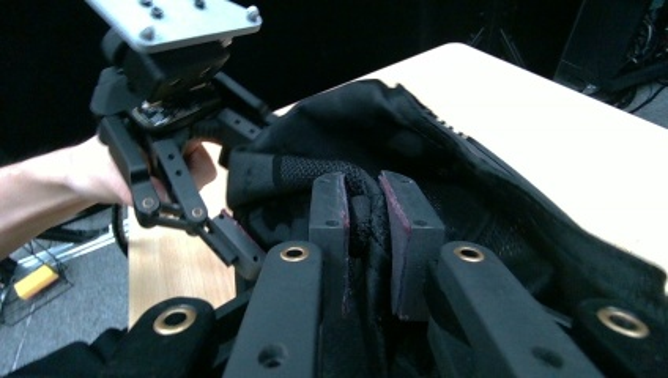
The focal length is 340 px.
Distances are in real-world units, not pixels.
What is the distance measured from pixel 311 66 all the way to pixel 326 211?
1028 mm

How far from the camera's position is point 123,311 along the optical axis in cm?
114.9

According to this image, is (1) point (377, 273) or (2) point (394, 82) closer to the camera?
(1) point (377, 273)

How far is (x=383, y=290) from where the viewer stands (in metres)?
0.086

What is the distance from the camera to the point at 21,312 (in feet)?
3.981

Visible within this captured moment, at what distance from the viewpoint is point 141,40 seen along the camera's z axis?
14.5 cm

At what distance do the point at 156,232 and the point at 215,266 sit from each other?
4.19 inches

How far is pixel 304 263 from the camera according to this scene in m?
0.069

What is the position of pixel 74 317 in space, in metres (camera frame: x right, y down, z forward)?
(-0.886, 0.442, 1.164)

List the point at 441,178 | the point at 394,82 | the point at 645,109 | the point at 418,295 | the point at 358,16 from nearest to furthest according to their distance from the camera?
1. the point at 418,295
2. the point at 441,178
3. the point at 394,82
4. the point at 358,16
5. the point at 645,109

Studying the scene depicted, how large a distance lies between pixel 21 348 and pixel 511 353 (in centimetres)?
157.9

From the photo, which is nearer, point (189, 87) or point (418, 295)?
point (418, 295)

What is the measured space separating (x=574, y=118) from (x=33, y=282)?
1.658 meters

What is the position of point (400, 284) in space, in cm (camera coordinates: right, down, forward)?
(1.6, 2.2, 7.9)

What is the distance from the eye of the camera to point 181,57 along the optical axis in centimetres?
16.9

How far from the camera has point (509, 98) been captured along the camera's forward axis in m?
0.480

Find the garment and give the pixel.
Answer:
(473, 181)

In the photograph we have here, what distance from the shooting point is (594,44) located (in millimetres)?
1336
